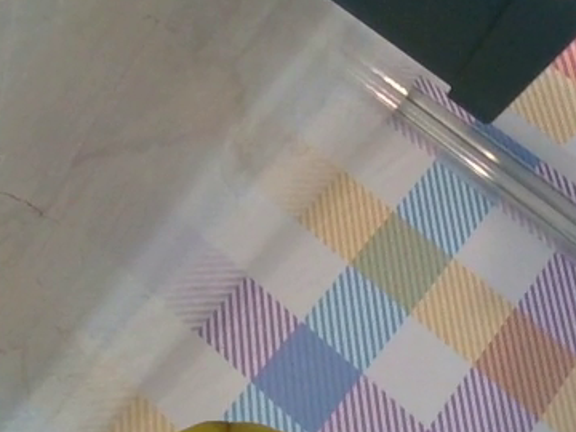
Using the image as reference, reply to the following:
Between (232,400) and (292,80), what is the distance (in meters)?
0.473

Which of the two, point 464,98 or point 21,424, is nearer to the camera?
point 464,98

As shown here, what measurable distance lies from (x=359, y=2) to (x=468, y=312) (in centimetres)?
61.5

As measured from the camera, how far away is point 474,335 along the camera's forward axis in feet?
2.406

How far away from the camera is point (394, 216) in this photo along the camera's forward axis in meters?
0.766

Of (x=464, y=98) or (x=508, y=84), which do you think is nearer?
(x=508, y=84)

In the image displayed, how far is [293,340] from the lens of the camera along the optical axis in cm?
70.2

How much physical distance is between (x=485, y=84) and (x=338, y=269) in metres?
0.577

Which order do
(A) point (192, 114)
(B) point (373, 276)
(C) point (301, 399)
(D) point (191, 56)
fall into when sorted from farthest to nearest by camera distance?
1. (B) point (373, 276)
2. (C) point (301, 399)
3. (A) point (192, 114)
4. (D) point (191, 56)

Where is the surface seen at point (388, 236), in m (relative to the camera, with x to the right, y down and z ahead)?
(0.116, 0.024, 0.757)

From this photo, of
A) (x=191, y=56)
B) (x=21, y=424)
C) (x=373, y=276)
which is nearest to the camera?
(x=191, y=56)

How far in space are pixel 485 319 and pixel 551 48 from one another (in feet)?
2.118

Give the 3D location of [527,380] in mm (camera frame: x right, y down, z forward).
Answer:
(264, 182, 725)

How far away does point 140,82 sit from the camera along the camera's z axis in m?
0.156

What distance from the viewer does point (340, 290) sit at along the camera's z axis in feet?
2.387

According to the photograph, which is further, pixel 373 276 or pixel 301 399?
pixel 373 276

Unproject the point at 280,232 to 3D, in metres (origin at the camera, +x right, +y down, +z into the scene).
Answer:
(-0.008, 0.017, 0.640)

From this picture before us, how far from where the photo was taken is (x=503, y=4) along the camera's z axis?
13.5 centimetres

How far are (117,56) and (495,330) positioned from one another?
0.679 m

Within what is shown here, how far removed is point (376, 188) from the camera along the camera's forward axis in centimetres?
77.3

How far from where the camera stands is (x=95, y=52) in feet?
0.425

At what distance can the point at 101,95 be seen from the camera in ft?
0.472

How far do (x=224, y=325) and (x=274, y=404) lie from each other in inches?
3.91
